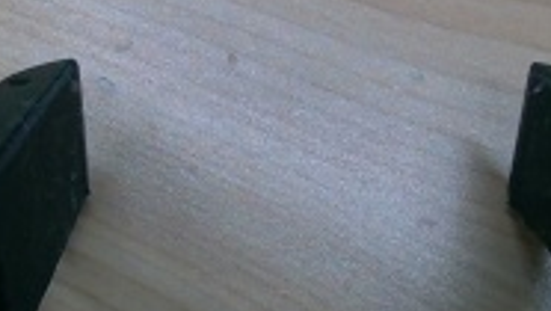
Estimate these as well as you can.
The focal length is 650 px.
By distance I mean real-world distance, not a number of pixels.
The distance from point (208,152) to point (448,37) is 1.9 inches.
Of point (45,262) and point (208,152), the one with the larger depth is point (208,152).
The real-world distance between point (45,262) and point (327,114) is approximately 2.1 inches.
